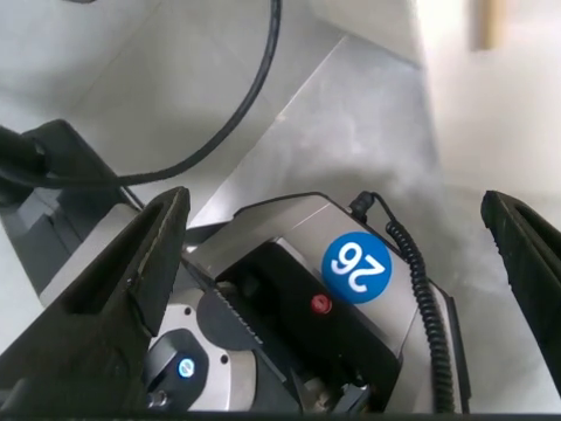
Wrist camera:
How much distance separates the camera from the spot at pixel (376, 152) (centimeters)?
Roughly 77.0 cm.

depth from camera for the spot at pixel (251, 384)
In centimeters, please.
Estimated at 35.0 cm.

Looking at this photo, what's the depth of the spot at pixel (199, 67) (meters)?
It's roughly 0.693 m from the lens.

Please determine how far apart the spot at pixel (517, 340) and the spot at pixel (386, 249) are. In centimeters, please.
Around 26.7 cm.

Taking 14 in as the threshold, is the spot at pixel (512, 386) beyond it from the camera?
yes

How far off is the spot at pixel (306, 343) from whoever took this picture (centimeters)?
Approximately 49.6 cm.

